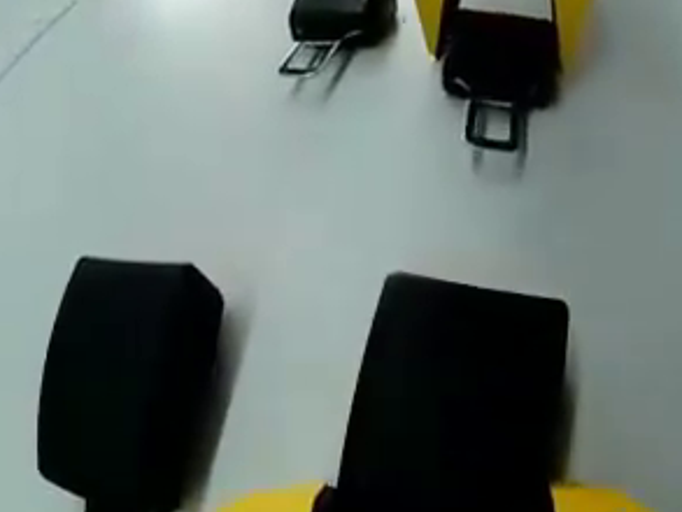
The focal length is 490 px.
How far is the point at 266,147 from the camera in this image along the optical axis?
208 millimetres

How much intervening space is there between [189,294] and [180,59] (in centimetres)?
18.7

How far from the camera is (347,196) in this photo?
185 millimetres

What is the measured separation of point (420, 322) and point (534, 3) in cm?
23.3

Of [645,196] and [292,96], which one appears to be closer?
[645,196]

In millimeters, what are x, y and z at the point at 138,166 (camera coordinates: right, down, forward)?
(-97, -41, 218)

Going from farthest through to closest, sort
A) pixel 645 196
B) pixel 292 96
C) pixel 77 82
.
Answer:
pixel 77 82 > pixel 292 96 > pixel 645 196

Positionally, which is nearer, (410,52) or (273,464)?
(273,464)

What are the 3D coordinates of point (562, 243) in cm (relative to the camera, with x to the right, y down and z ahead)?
(7.6, -0.4, 15.8)

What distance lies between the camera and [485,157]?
185 mm

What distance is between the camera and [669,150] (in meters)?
0.172

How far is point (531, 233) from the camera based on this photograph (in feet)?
0.531

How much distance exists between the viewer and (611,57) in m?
0.211

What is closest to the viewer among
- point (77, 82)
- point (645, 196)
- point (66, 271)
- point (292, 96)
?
point (645, 196)

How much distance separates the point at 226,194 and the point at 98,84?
15.6 cm

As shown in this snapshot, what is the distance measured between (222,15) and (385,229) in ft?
0.698

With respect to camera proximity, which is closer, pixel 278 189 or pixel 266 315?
pixel 266 315

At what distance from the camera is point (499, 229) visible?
0.165 m

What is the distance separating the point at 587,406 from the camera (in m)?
0.126

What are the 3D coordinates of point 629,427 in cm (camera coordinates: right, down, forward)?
(8.2, 5.1, 11.9)

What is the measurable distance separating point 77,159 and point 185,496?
7.17 inches

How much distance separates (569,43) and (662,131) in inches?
2.29

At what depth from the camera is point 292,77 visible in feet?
0.771
